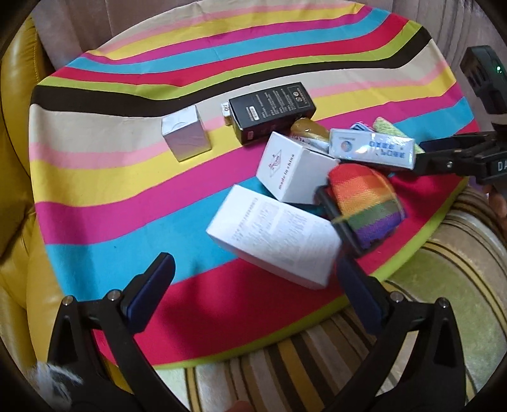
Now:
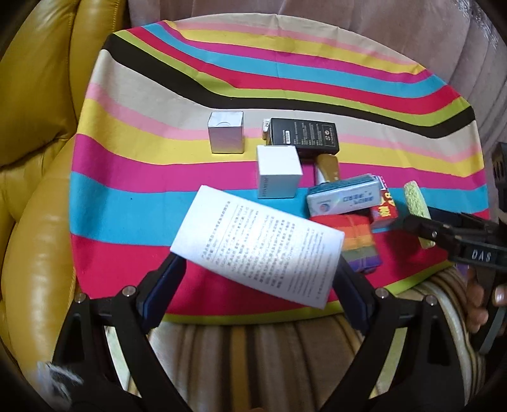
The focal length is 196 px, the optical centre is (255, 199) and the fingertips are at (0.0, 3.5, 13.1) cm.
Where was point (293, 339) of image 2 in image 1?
[347, 331]
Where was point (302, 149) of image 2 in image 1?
[275, 121]
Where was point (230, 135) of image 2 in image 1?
[190, 135]
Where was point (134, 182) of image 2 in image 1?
[110, 227]
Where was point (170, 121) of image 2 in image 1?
[124, 146]
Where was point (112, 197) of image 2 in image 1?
[95, 254]
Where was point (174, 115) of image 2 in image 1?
[126, 139]
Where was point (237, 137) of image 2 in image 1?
[198, 134]
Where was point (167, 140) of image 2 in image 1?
[129, 168]
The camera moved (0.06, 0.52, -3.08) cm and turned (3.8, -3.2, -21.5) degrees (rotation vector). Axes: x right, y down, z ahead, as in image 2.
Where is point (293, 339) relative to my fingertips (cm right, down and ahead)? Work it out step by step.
Match in image 1: (347, 331)
Lens distortion: too large to triangulate
Depth ≈ 11.9 cm
Right of the camera ≈ 2.8 cm
Down from the camera ≈ 10.6 cm
Offset = (right, down, depth) − fingertips = (2.8, 10.6, 11.9) − (0.0, 3.5, 13.1) = (2.8, 7.1, -1.2) cm
Between the fingers? no
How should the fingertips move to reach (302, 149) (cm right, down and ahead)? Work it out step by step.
Match in image 1: (275, 121)
Lens distortion: small
Without the rotation = (275, 121) rotated by (-3.8, 3.2, 21.5) degrees = (310, 149)
Shift in x = 310 − 302 = 8 px, too small to triangulate
Depth ≈ 20.9 cm
Right of the camera ≈ 5.2 cm
Down from the camera ≈ -5.6 cm
Offset = (right, down, depth) − fingertips = (5.2, -5.6, 20.9) − (0.0, 3.5, 13.1) = (5.2, -9.1, 7.8) cm
Between the fingers? no
